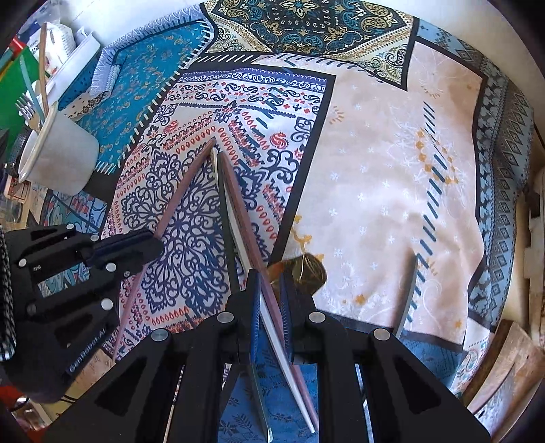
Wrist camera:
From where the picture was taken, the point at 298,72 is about 16.0 centimeters away.
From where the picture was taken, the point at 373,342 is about 6.0 centimeters away.
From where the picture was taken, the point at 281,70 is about 16.4 centimeters away.
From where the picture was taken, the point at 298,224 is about 13.6 centimeters away.
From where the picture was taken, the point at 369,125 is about 14.0 centimeters away.
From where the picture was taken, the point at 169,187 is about 15.9 centimeters away.
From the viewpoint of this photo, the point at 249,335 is 7.1 centimeters away.
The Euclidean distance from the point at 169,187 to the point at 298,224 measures 10.8 centimeters.
